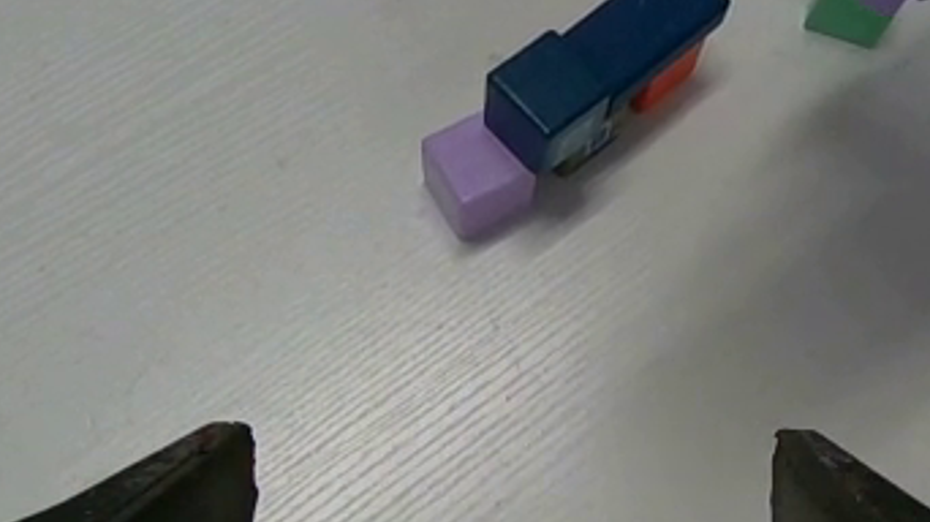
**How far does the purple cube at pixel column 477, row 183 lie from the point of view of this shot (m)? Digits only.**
0.359

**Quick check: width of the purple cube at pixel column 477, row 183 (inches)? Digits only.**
1.1

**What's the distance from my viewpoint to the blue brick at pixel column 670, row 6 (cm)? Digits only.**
36.7

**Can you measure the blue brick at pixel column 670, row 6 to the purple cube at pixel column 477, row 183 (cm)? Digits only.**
9.1

